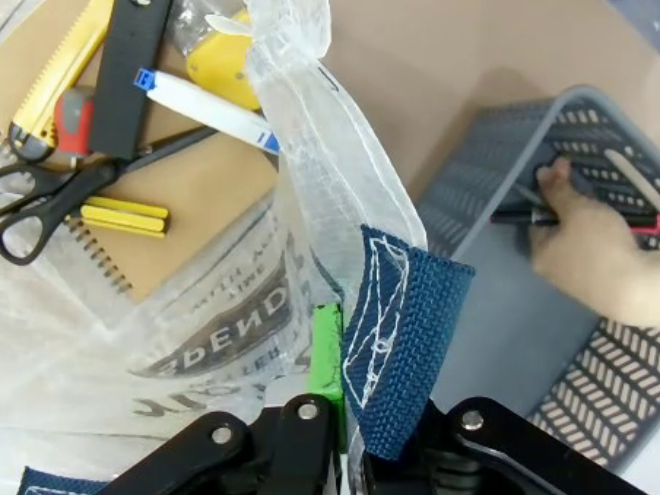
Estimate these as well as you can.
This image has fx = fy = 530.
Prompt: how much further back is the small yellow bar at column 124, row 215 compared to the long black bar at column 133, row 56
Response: Roughly 0.037 m farther from the camera.

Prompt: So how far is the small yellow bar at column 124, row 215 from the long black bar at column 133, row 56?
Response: ~0.082 m

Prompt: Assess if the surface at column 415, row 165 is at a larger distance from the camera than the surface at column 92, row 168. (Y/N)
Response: Y.

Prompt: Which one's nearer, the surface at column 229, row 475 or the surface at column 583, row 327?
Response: Should be the surface at column 229, row 475.

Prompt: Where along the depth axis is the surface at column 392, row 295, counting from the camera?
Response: About 0.105 m.

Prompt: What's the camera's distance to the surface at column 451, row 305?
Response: It's 0.100 m away.

